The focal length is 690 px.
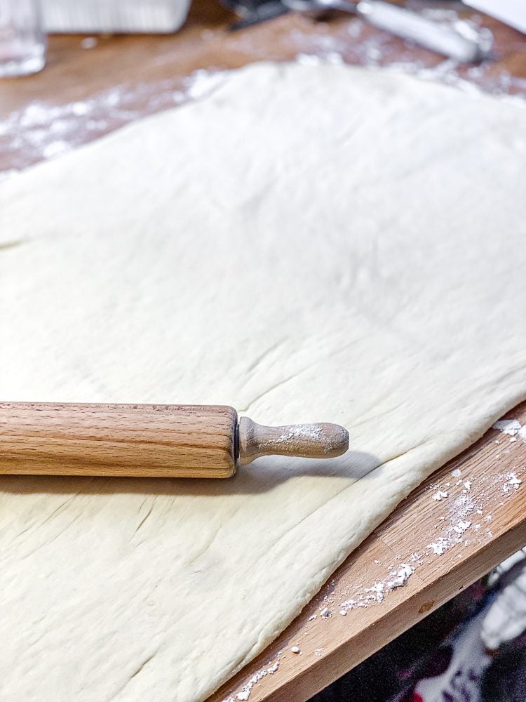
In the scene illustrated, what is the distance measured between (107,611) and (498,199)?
3.02 ft

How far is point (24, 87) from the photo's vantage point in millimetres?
1633

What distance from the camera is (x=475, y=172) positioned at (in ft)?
4.11

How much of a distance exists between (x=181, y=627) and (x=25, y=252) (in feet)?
2.26

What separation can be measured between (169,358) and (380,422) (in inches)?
11.9

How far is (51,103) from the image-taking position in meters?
1.57

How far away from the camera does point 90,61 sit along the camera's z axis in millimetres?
1733

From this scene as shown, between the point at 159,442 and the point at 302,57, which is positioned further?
the point at 302,57

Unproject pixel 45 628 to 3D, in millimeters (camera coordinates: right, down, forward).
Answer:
(-218, 278, 688)

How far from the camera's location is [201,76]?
5.38 feet

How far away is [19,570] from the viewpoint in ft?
2.41

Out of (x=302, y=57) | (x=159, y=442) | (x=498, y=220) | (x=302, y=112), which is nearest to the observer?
(x=159, y=442)

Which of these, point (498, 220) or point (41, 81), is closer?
point (498, 220)

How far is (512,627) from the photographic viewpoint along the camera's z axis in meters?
0.96

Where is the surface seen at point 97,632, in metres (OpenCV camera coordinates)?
(-0.16, 0.28, 0.69)

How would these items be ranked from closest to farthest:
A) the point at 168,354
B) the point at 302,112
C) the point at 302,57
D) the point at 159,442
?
the point at 159,442 → the point at 168,354 → the point at 302,112 → the point at 302,57

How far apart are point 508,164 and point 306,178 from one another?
1.21 ft

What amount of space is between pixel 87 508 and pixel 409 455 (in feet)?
1.26

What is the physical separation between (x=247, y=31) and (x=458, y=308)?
1.18 meters

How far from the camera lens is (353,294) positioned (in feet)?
3.43

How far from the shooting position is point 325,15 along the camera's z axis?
1.87 metres

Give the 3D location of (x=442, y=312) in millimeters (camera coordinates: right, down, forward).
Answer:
(266, -58, 1015)

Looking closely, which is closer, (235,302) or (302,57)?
(235,302)
